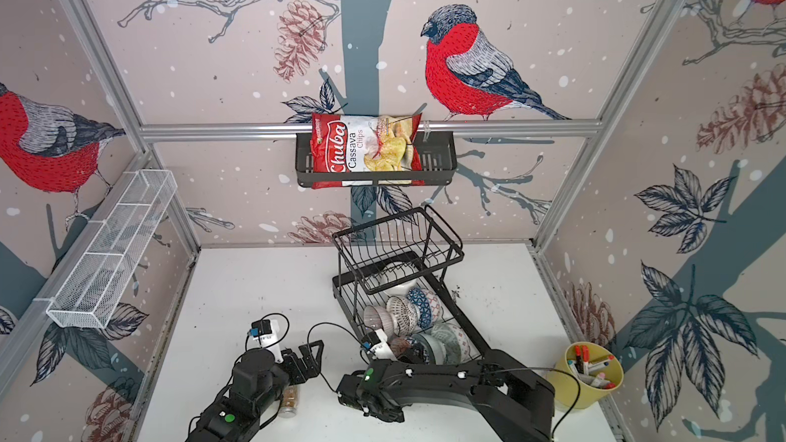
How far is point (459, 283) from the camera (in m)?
1.125
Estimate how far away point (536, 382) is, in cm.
51.1
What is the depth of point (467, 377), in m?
0.521
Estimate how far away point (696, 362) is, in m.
0.709
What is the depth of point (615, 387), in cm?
75.3
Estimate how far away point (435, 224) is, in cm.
94.5
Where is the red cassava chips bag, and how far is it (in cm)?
(340, 143), 88.9 cm
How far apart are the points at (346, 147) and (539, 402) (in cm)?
68.7
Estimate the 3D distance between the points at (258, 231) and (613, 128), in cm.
105.7
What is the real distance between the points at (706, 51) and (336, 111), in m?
0.746
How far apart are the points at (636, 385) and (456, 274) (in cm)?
51.9
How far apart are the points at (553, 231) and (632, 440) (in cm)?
63.4
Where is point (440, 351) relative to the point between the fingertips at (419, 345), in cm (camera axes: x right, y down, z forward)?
5.8, 2.1, 4.1
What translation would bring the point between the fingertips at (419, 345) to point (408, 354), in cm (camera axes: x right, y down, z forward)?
-4.1, -0.1, -9.3
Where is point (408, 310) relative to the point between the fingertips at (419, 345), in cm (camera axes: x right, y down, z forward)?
-1.2, -7.3, 8.3
